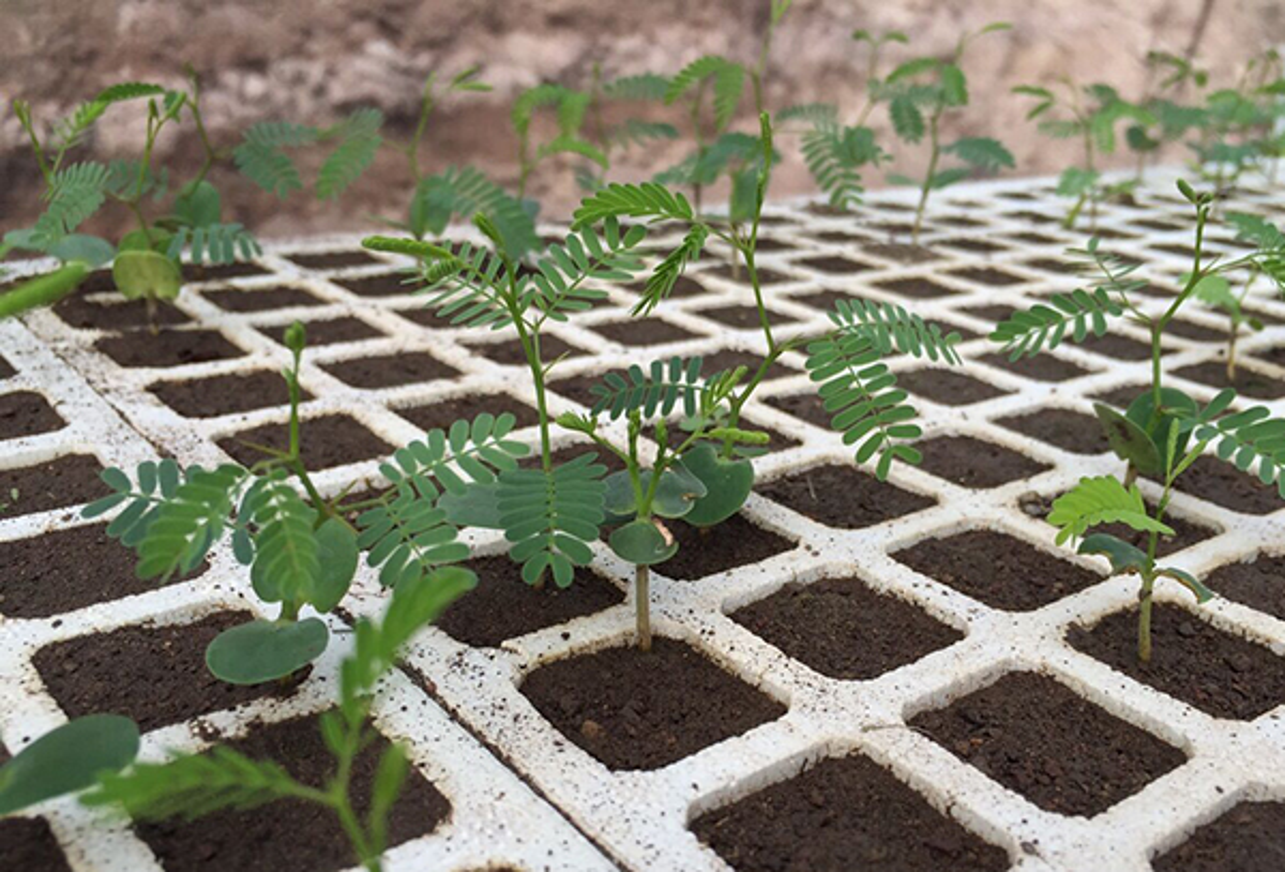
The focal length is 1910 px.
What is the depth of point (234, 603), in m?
0.399
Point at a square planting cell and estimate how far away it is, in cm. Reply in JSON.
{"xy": [1050, 744], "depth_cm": 36.9}
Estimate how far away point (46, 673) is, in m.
0.370
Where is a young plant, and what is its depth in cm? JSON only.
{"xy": [298, 528], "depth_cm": 33.5}
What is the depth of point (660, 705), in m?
0.374
